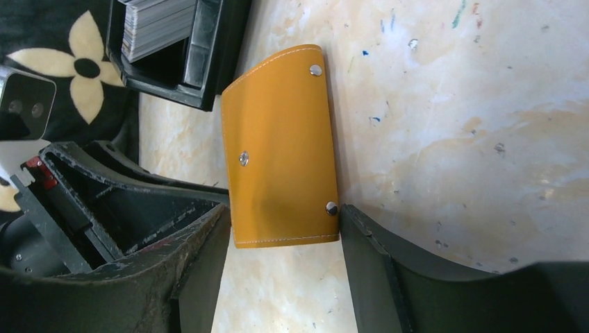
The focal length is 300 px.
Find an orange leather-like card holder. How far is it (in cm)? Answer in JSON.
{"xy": [275, 107], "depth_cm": 15.9}
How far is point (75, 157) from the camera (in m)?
0.173
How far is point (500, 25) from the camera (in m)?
0.102
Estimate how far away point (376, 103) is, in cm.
14.2
